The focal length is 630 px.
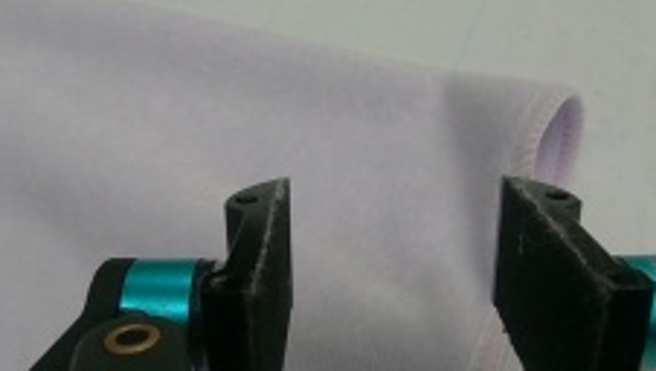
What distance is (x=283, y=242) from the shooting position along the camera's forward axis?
9.2cm

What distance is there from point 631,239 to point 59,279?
0.152 m

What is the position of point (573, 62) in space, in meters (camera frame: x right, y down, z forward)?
(0.076, -0.038, 0.196)

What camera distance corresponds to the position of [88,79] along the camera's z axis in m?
0.226

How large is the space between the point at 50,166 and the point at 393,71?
4.49 inches

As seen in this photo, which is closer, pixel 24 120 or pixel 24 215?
pixel 24 215

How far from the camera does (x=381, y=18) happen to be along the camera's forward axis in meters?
0.222

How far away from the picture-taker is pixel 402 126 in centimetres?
19.1

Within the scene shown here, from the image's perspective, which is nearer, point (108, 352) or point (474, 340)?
point (108, 352)

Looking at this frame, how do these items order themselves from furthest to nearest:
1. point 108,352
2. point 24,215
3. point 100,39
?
point 100,39
point 24,215
point 108,352

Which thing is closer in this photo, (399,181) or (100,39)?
(399,181)

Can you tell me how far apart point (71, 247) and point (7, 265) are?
19mm

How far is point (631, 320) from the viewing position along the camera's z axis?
70 mm

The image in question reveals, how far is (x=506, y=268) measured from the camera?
9.8 centimetres

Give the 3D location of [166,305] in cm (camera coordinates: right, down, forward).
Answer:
(-2.0, 1.5, 7.6)

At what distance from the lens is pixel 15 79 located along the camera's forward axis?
232mm

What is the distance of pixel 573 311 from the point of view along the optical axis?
7.6 cm

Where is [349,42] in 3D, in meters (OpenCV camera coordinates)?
(0.007, -0.049, 0.217)

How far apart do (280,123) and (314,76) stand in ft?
0.072

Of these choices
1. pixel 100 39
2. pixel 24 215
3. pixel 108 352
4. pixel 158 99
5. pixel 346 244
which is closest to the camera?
pixel 108 352

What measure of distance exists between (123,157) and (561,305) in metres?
0.155

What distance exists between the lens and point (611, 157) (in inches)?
6.80
